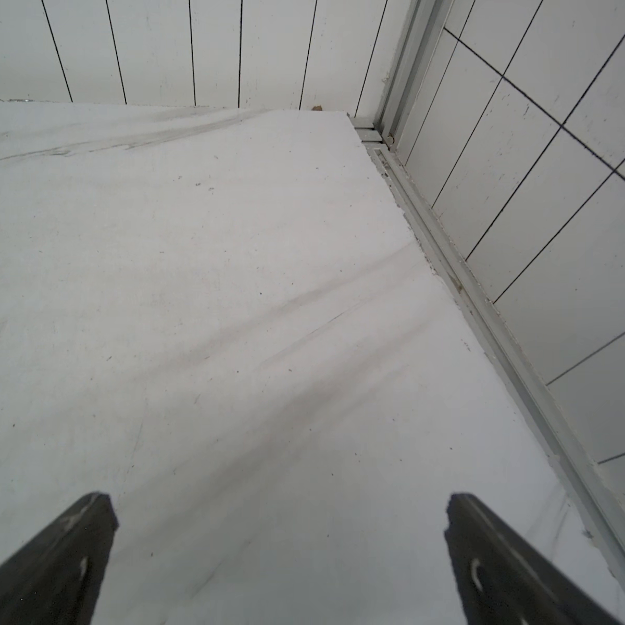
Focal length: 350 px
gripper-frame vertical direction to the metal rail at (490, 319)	down
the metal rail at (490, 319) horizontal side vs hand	right
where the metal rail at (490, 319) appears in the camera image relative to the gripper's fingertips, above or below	above
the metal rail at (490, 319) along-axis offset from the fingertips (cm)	20.7
